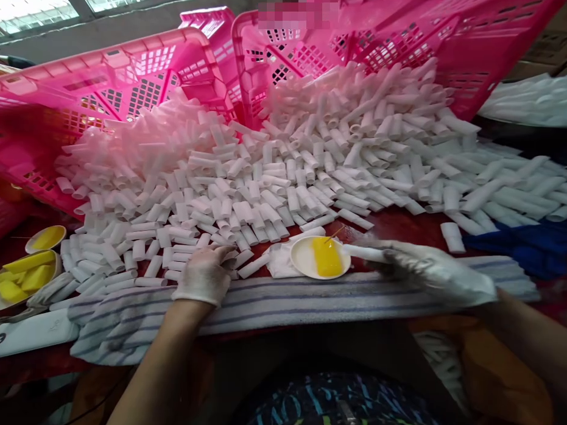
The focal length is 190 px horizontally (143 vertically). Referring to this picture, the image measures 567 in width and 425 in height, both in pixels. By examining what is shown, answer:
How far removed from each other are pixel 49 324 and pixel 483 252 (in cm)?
75.8

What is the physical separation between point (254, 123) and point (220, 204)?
0.30 meters

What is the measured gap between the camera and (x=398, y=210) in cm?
45.1

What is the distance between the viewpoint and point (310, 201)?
412 millimetres

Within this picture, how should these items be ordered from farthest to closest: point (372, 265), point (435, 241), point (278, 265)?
point (435, 241) → point (278, 265) → point (372, 265)

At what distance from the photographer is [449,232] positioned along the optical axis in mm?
401

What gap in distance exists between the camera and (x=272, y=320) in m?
0.29

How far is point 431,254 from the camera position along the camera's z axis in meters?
0.27

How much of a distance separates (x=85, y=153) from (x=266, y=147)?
413 millimetres

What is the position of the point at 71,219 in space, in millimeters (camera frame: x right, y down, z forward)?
(-613, 28, 450)

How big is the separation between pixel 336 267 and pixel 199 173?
1.291 feet

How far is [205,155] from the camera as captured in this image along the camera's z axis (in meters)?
0.42

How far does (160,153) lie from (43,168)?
278 millimetres

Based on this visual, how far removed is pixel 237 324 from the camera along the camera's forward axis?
0.28 m

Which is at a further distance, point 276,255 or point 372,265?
point 276,255

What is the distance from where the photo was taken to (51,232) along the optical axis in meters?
0.38

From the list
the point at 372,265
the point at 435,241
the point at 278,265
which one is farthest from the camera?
the point at 435,241

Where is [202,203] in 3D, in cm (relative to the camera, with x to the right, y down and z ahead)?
(-18.3, -2.6, 40.4)

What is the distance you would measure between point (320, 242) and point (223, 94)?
17.66 inches

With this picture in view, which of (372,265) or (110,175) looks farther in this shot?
(110,175)

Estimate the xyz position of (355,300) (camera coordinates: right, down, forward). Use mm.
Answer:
(105, 178, 315)

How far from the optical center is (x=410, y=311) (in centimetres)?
31.5

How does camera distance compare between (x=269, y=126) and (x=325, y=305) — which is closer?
(x=325, y=305)
